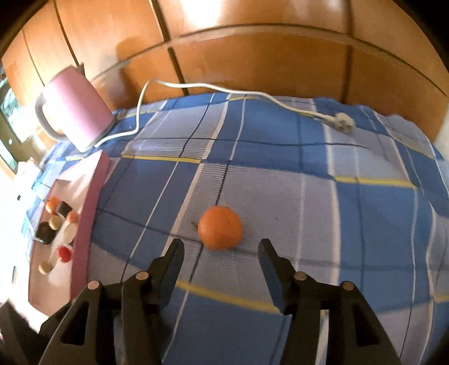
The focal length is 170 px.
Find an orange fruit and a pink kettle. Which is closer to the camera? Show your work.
Orange fruit: pixel (220, 231), depth ≈ 14.5 cm
Pink kettle: pixel (86, 119), depth ≈ 30.2 cm
Compare the depths: 14.5 < 30.2
Closer: orange fruit
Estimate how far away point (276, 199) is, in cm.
18.3
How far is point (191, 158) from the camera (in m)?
0.243
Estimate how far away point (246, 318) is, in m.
0.121
